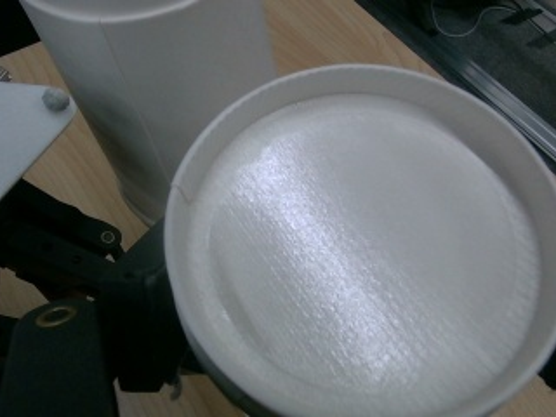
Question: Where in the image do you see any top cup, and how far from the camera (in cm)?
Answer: <370, 252>, 7.3 cm

